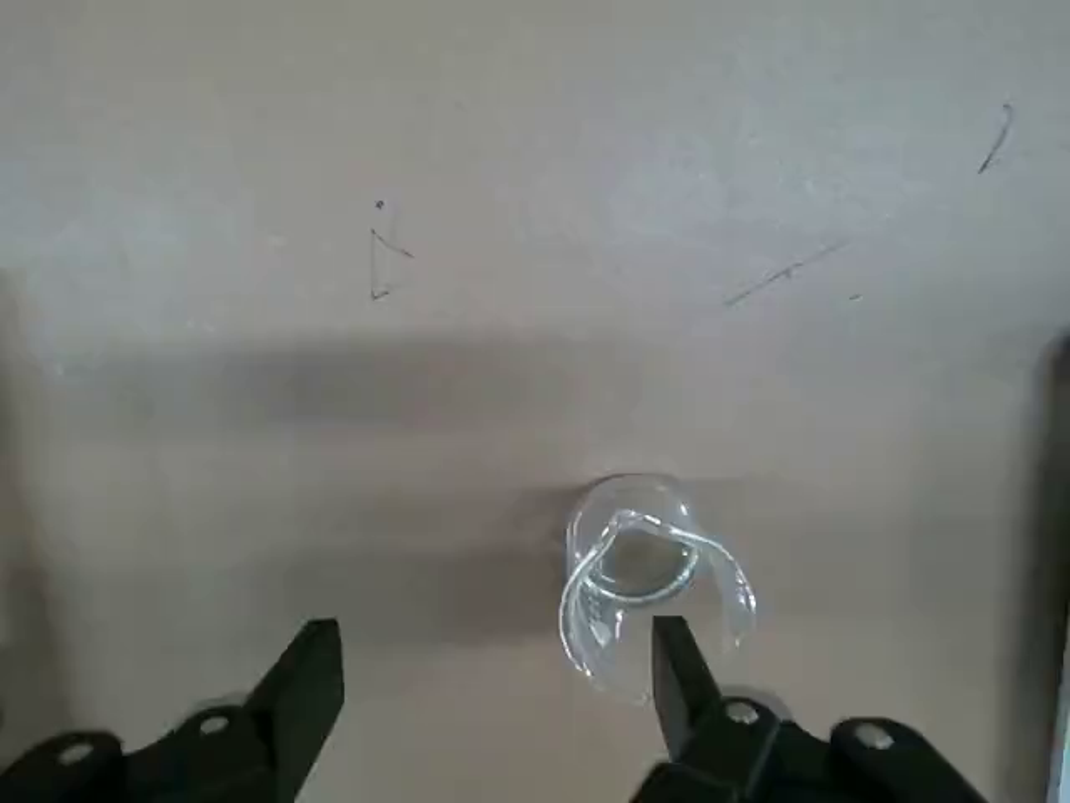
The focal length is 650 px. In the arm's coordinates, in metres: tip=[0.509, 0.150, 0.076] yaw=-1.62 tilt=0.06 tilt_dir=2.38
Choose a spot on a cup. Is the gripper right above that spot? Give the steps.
Cup: pixel (646, 584)
Going straight down, the gripper lands at: (521, 528)
Gap right in the picture ≈ 0.043 m
Gap up in the picture ≈ -0.021 m
Picture right, in the arm's axes = (cos(yaw), sin(yaw)) = (cos(-1.62), sin(-1.62)) = (-0.049, -0.999)
Picture up, in the arm's axes = (-sin(yaw), cos(yaw)) = (0.999, -0.049)
Move = gap right × picture right + gap up × picture up = 0.043 × (-0.049, -0.999) + (-0.021) × (0.999, -0.049) = (-0.023, -0.042) m
Goal = tip + move = (0.509, 0.150) + (-0.023, -0.042) = (0.486, 0.108) m
Distance to move = √((-0.023)² + (-0.042)²) = 0.048 m
Lined up (within 0.02 m)? 0.048 ≥ 0.02, so no
